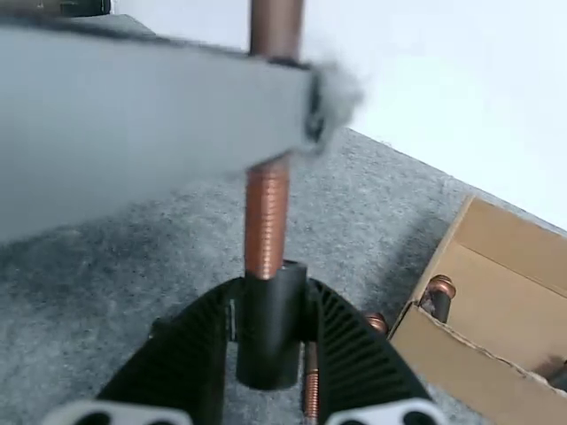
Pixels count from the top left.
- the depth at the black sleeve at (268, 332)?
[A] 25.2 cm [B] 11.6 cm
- [B]
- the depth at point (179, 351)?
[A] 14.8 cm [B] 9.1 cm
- [B]
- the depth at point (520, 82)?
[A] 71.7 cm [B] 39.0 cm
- [B]
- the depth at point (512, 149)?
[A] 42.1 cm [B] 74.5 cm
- [A]
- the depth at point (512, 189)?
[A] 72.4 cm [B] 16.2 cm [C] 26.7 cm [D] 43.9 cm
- [D]
